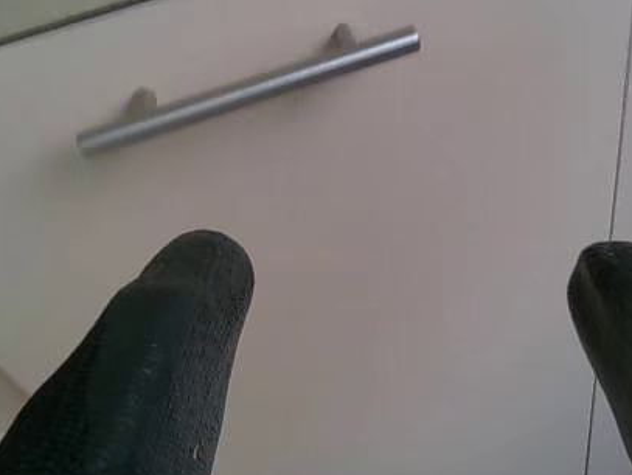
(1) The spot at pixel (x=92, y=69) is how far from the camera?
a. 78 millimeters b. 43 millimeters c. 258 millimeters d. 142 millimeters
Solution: c
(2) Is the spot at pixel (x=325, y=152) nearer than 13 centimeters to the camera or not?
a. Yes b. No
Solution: b
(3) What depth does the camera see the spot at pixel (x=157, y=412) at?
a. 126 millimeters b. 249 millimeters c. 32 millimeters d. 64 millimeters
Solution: d
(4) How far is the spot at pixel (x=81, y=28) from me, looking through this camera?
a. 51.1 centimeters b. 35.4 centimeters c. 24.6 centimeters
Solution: c
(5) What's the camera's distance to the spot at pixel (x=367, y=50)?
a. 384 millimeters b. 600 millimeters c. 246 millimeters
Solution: c
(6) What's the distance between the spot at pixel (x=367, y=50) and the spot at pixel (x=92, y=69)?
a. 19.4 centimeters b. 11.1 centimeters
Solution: b
